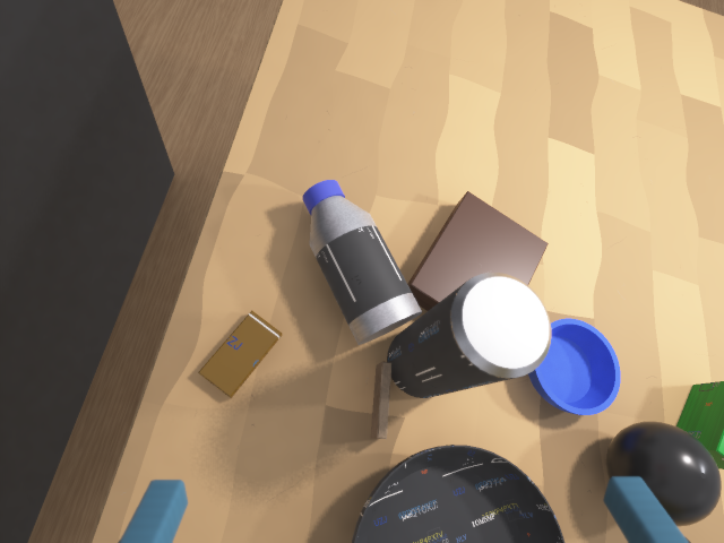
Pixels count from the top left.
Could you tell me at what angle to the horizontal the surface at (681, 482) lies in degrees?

25

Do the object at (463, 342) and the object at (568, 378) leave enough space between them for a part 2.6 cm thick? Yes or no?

yes

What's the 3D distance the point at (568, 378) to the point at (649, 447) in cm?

7.2

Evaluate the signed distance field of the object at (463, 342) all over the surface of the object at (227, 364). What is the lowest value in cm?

7.9

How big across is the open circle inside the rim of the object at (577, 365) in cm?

6.4

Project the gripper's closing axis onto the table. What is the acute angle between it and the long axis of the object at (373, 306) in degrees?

63

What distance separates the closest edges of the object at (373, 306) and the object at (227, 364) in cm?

4.5

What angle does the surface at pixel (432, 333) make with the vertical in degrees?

0

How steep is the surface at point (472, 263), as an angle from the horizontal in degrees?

0

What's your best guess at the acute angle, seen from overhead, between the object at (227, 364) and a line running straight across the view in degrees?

55

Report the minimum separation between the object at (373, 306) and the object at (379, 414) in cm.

1.8

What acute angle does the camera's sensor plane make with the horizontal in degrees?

23

